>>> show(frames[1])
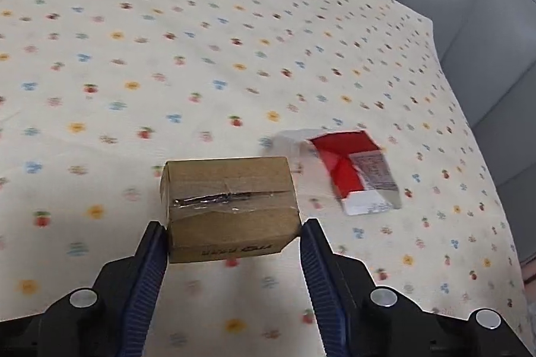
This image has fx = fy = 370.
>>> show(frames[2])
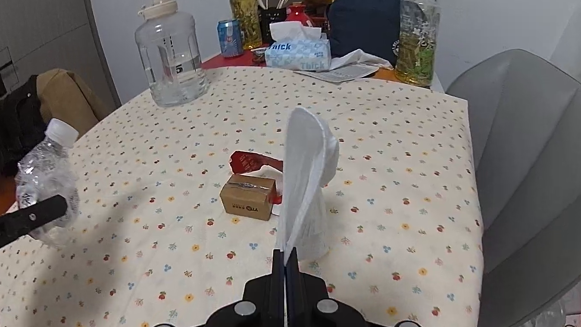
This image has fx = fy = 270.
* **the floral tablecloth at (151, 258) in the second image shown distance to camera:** 23 centimetres.
